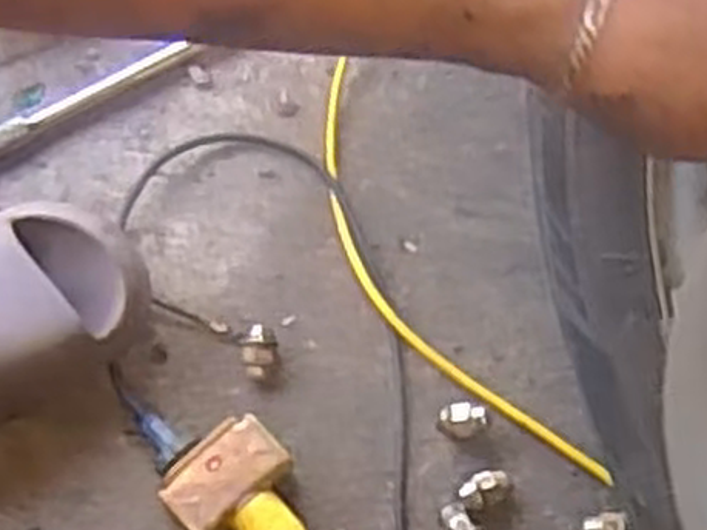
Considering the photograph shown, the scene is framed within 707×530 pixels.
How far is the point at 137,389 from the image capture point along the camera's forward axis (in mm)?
757

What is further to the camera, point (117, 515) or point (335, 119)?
point (335, 119)

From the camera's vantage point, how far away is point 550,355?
786 millimetres

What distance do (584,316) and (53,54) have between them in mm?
438

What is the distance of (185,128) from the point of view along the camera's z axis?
81.6cm

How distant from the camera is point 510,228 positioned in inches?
32.05

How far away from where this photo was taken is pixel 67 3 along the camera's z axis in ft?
1.113

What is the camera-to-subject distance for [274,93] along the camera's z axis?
0.831 metres

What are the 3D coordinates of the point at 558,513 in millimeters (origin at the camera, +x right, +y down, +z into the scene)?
(130, 160, 751)

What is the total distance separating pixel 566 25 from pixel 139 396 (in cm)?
49.3

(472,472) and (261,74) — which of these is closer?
(472,472)

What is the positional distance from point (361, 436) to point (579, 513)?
14.8cm

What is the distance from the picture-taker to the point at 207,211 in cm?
79.9

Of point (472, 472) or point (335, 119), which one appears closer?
point (472, 472)

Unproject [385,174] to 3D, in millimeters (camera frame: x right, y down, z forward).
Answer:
(22, -63, 821)

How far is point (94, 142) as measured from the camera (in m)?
0.804

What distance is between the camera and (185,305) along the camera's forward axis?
775mm

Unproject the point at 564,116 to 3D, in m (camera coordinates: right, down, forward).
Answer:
(0.109, -0.078, 0.615)

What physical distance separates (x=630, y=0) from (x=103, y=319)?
1.488 feet

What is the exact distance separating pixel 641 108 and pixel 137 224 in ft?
1.665

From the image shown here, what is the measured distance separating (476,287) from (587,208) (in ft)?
0.629
